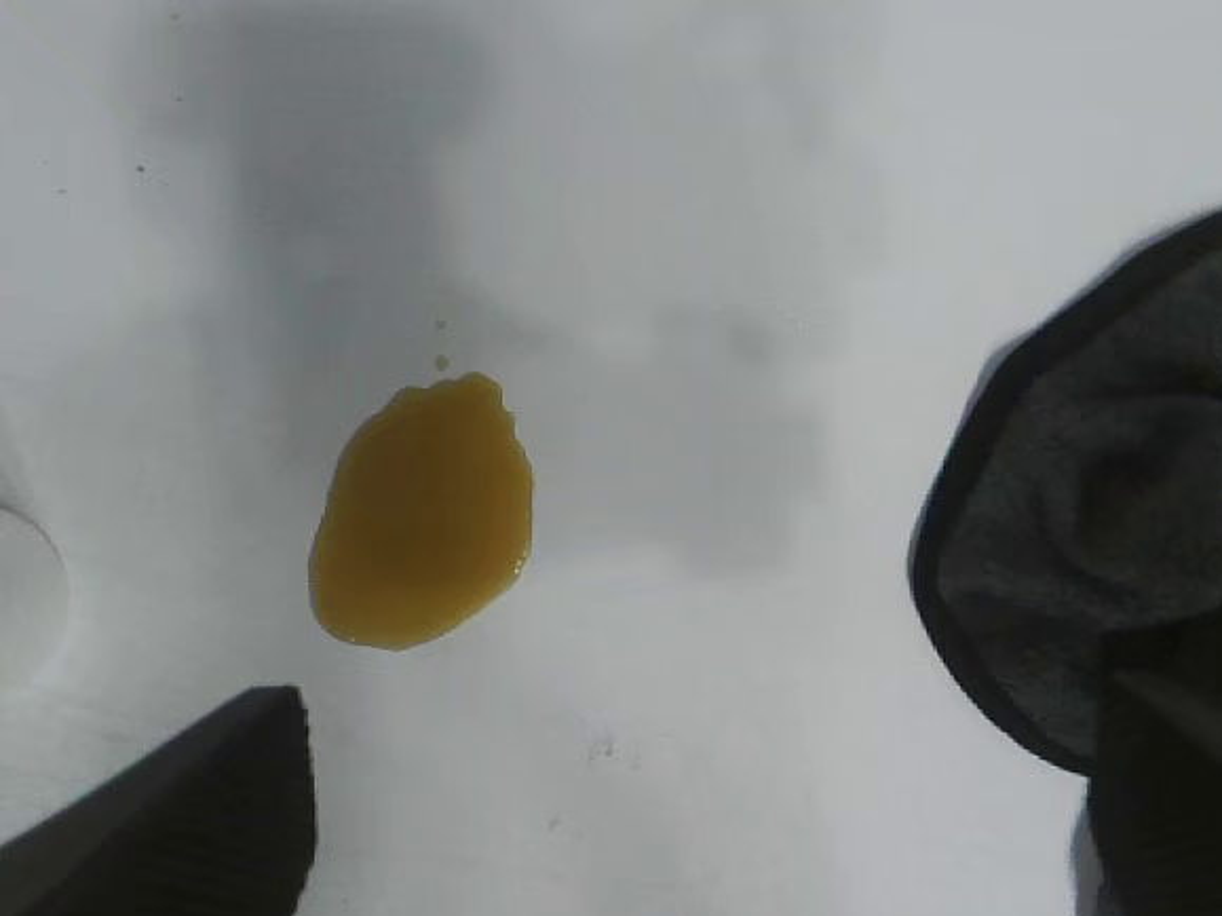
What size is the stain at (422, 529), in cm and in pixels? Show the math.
Actual size: about 6.4 cm
Endpoints: (422, 389), (422, 642)
Size in the image = 642 - 389 = 253 px
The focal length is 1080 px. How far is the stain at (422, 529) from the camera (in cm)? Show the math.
Distance = focal length * actual size / size in the image = 1080 * 6.4 / 253 = 27.3 cm
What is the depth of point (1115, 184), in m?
0.245
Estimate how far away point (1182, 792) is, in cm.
9.0
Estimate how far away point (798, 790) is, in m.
0.264
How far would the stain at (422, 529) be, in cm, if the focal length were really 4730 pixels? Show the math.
Distance = focal length * actual size / size in the image = 4730 * 6.4 / 253 = 119.7 cm
